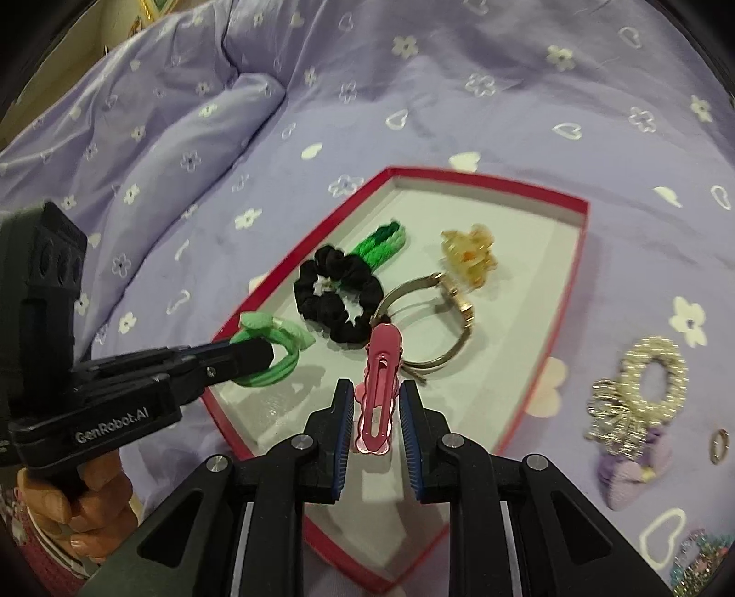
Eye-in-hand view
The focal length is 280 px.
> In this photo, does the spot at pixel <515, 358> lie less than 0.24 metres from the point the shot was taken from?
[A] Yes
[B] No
[A]
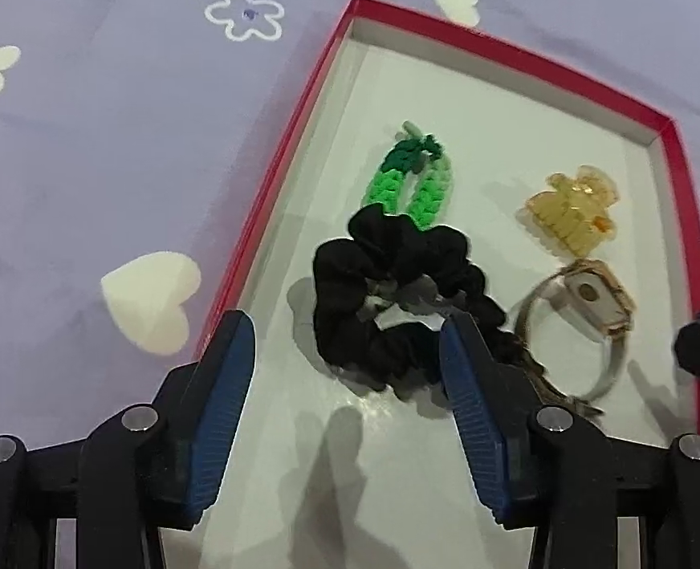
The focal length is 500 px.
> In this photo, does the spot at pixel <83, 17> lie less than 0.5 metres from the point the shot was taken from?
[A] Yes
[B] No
[A]
